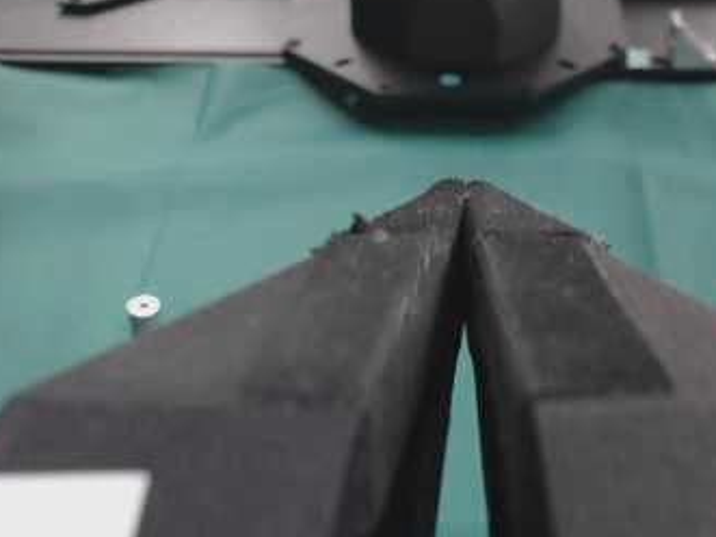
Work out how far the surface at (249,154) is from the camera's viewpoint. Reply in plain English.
The estimated depth of the surface at (249,154) from the camera is 25.1 inches.

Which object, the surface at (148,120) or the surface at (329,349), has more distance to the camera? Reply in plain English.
Between the surface at (148,120) and the surface at (329,349), the greater distance from the camera belongs to the surface at (148,120).

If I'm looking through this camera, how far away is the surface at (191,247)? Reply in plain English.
The distance between the camera and the surface at (191,247) comes out to 22.9 inches.

